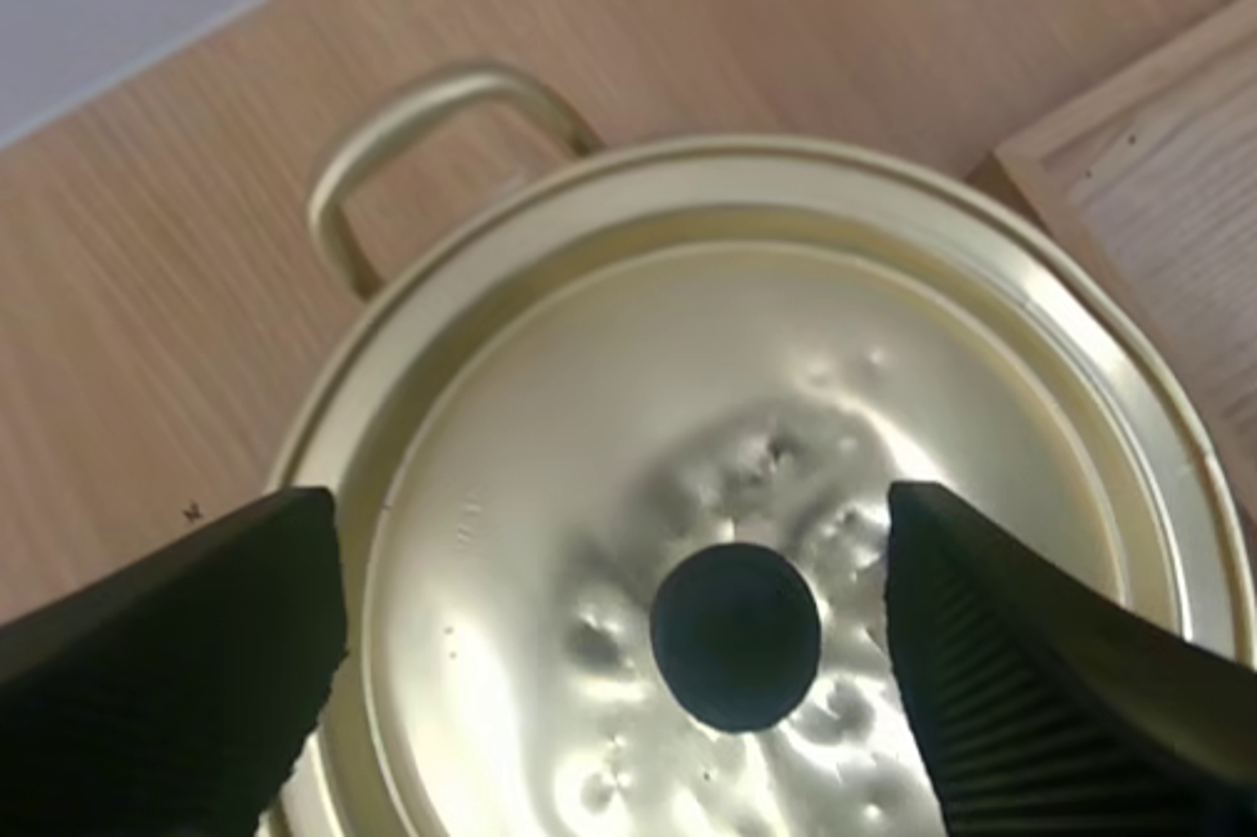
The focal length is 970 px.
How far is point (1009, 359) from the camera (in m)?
0.176
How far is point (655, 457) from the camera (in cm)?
17.1
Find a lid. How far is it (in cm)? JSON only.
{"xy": [772, 511], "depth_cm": 16.5}
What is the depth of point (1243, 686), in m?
0.067
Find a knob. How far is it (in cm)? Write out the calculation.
Pixel: (740, 633)
Opposite edges: (735, 544), (735, 733)
Size in the image = 733 − 544 = 189 px
Physical size ≈ 2.7 cm
Depth = focal length × physical size ÷ size in the image = 970 × 2.7 ÷ 189 = 13.9 cm
